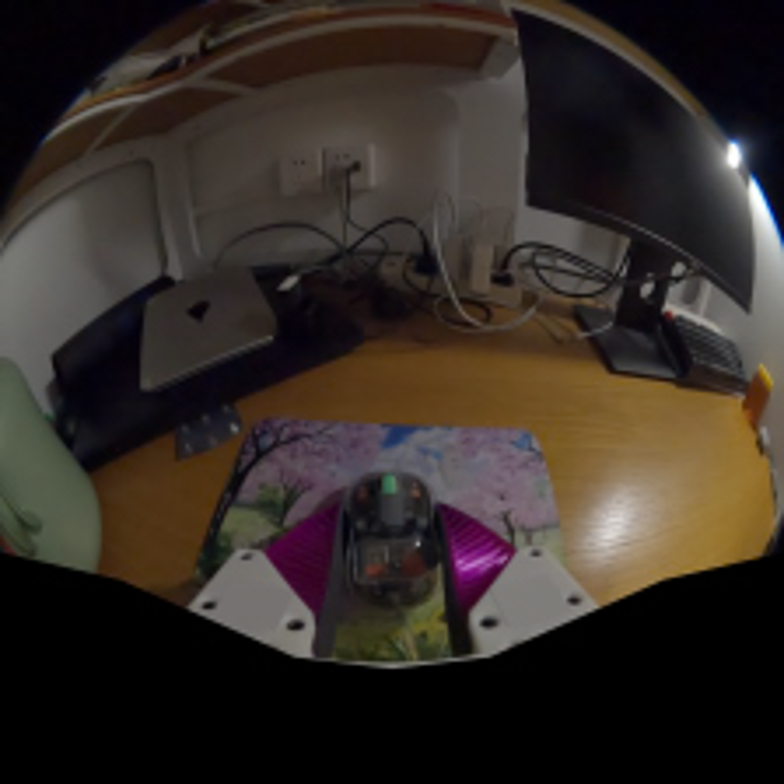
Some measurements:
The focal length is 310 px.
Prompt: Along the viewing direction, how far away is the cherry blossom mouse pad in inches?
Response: 9.2 inches.

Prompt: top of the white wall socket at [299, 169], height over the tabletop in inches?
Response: 10.0 inches.

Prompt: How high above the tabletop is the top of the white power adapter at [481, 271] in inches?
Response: 4.1 inches.

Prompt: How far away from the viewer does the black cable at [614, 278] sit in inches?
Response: 14.7 inches.

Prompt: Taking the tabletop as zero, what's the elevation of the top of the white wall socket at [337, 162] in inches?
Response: 10.0 inches.

